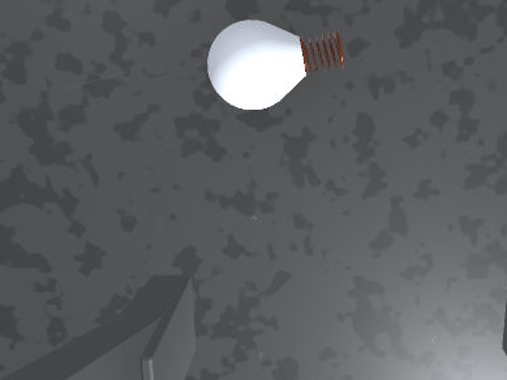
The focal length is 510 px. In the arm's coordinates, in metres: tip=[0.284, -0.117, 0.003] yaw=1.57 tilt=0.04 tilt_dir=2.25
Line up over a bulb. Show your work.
Bulb: at (266, 62)
Where the gripper would land: (332, 237)
Gap right in the image ~ -0.021 m
Gap up in the image ~ 0.063 m
Image right, in the arm's axes = (cos(yaw), sin(yaw)) = (cos(1.57), sin(1.57)) = (0.001, 1.000)
Image up, in the arm's axes = (-sin(yaw), cos(yaw)) = (-1.000, 0.001)
Move = gap right * image right + gap up * image up = -0.021 * (0.001, 1.000) + 0.063 * (-1.000, 0.001) = (-0.063, -0.021) m
Goal = tip + move = (0.284, -0.117) + (-0.063, -0.021) = (0.221, -0.138) m
Distance to move = sqrt((-0.063)**2 + (-0.021)**2) = 0.066 m
Lined up to begin with (within 0.02 m)? 0.066 >= 0.02, so no
